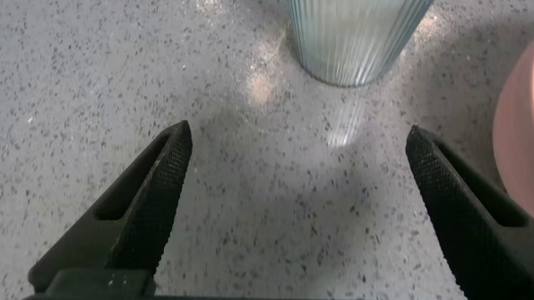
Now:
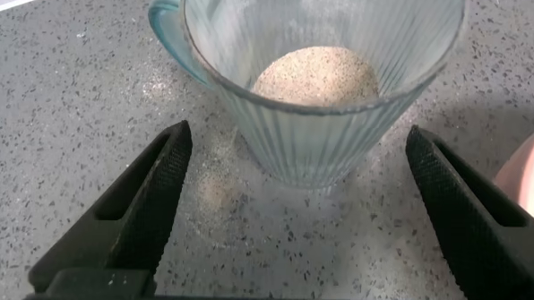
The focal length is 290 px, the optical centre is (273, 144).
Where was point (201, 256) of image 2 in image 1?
[248, 140]
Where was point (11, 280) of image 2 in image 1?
[90, 153]
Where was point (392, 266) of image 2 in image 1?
hidden
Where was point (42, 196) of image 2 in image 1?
[111, 90]
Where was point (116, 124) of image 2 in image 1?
[172, 33]
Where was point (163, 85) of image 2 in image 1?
[215, 0]
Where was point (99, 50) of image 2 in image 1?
out of view
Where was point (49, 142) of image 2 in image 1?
[115, 47]
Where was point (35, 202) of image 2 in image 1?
[105, 95]
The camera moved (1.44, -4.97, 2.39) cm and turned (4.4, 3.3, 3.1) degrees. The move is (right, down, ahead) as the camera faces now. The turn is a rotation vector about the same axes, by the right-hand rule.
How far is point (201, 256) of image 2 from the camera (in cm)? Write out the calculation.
In image 1: (248, 140)
Lens distortion: small
Without the rotation = (248, 140) rotated by (-4.4, -3.3, -3.1) degrees = (231, 164)
Parallax in y = 164 - 256 = -92 px
Pixels from centre = 164 - 144 = 20 px
Depth = (focal length · move down - pixels from centre · move ahead) / parallax = (290 · (-4.97) - 20 · 2.39) / (-92) = (-1441.3 - 47.8) / (-92) = -1489.1 / (-92) = 16.2 cm
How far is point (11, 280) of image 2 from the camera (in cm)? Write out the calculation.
In image 1: (90, 153)
Lens distortion: small
Without the rotation = (90, 153) rotated by (-4.4, -3.3, -3.1) degrees = (66, 187)
Parallax in y = 187 - 280 = -93 px
Pixels from centre = 187 - 144 = 43 px
Depth = (focal length · move down - pixels from centre · move ahead) / parallax = (290 · (-4.97) - 43 · 2.39) / (-93) = (-1441.3 - 102.77) / (-93) = -1544.07 / (-93) = 16.6 cm
